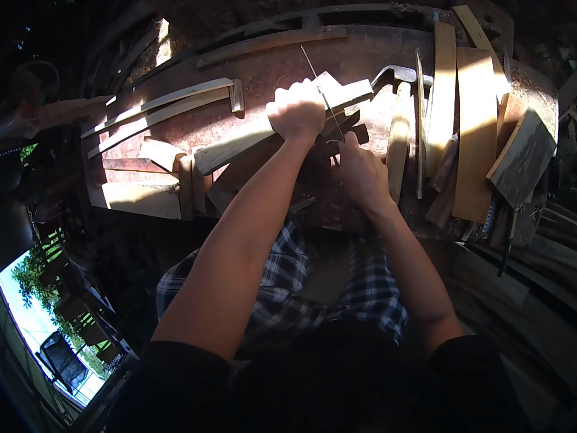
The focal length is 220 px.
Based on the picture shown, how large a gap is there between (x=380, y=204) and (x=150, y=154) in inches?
25.98

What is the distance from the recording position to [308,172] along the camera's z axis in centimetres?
49.6

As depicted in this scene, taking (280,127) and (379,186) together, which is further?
(280,127)

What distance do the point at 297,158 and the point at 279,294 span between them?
0.194 metres

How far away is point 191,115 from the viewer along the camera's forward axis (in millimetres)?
536

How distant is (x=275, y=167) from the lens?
27.6 centimetres

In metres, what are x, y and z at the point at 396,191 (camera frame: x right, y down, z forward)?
(0.212, -0.050, 0.402)

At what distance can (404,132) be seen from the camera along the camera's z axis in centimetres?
36.0

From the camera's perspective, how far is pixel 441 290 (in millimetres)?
249

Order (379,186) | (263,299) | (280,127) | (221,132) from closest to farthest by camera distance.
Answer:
(263,299)
(379,186)
(280,127)
(221,132)

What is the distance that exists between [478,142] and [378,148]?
215 mm

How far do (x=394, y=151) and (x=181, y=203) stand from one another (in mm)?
559

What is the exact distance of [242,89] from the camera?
46.2 cm

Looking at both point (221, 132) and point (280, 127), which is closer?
point (280, 127)

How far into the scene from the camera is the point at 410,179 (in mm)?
415

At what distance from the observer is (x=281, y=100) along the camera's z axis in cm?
34.9

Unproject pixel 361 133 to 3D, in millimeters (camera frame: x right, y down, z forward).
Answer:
(149, -174, 420)

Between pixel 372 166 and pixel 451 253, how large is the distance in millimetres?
1089

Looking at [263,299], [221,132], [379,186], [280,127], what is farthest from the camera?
[221,132]

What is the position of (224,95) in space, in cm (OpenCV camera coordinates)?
(-16.4, -29.7, 47.5)

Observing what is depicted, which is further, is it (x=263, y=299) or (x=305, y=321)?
(x=305, y=321)

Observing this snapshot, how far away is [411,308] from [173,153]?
673mm

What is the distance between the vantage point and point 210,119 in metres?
0.523
